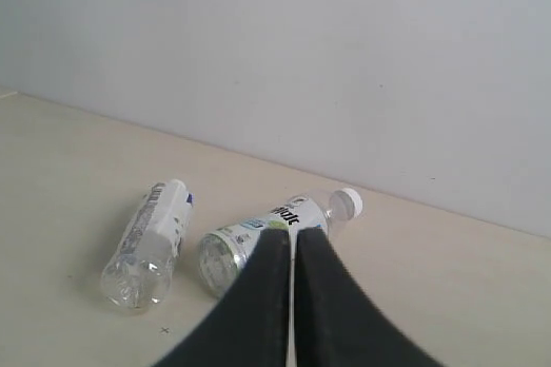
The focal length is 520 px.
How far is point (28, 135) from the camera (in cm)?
90.1
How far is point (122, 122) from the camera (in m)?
0.98
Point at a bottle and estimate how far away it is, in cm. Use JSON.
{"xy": [136, 278], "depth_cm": 50.6}
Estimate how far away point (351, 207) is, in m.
0.66
